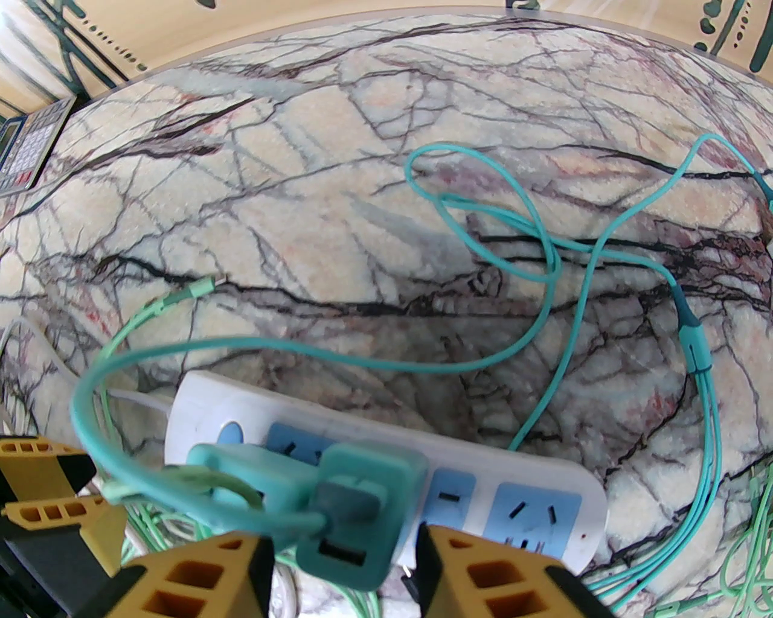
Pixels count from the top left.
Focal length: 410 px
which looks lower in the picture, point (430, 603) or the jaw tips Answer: point (430, 603)
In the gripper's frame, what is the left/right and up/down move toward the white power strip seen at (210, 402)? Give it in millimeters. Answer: 61 millimeters to the left, then 24 millimeters down
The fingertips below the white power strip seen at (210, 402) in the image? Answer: yes
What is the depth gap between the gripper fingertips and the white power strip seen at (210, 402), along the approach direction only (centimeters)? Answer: 7.0 centimeters
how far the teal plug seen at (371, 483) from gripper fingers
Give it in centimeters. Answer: 1.4 centimeters
